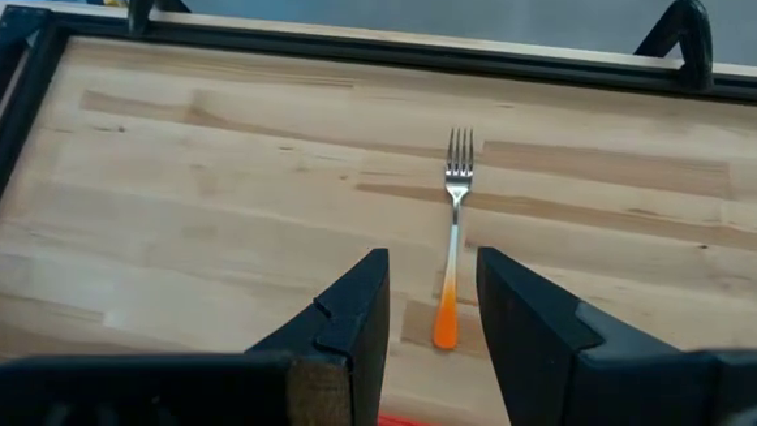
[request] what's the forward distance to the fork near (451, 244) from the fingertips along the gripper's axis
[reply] 0.264m
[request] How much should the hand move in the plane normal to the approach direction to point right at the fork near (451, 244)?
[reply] right: 0.042m; down: 0.131m
